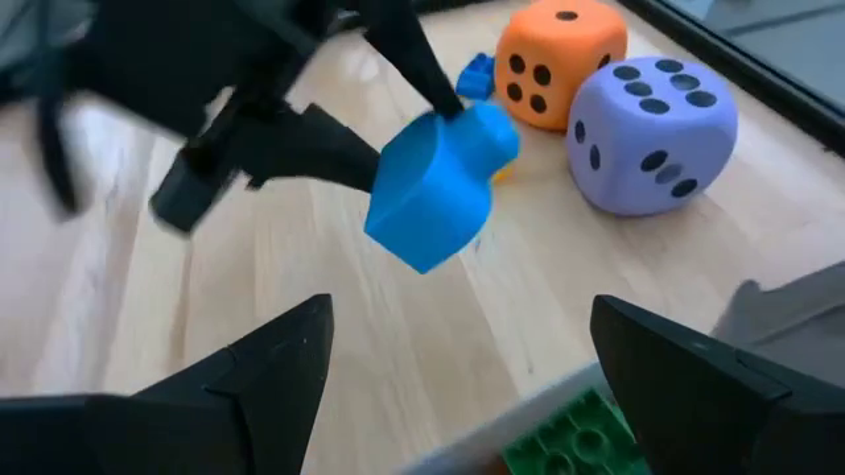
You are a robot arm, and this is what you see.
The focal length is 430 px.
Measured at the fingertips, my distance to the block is 0.058 m.
